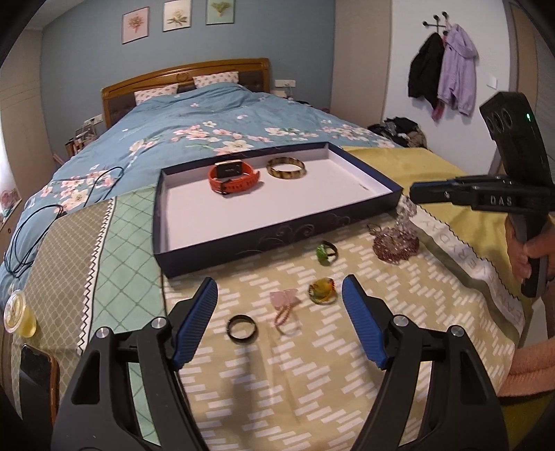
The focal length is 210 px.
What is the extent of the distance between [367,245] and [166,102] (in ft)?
6.344

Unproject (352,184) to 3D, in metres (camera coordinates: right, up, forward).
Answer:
(0.111, 0.061, 0.312)

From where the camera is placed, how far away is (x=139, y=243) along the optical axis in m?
0.203

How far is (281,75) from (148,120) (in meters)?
1.646

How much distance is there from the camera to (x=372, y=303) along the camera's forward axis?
8.5cm

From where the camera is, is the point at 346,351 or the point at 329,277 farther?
the point at 329,277

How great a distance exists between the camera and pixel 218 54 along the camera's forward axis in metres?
1.619

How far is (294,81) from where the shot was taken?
2.101 metres

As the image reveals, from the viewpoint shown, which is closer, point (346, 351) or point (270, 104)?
point (346, 351)

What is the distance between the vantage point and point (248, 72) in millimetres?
1767

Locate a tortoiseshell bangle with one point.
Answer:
(286, 167)

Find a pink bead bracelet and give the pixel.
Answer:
(282, 315)

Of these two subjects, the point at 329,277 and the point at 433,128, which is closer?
the point at 329,277

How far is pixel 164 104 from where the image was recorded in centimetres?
141.1

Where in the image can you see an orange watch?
(233, 177)

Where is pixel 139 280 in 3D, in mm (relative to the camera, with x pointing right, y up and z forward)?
(-133, -54, 166)

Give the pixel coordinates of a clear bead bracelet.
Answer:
(406, 217)

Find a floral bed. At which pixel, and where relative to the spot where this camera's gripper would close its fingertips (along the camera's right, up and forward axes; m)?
(215,121), offset (-0.297, 0.504, 0.747)

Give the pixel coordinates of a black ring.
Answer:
(242, 329)

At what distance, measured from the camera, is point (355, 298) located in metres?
0.097

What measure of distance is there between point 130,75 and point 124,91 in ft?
0.652

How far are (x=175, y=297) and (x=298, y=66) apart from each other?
2.652 metres

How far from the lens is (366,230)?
231 millimetres
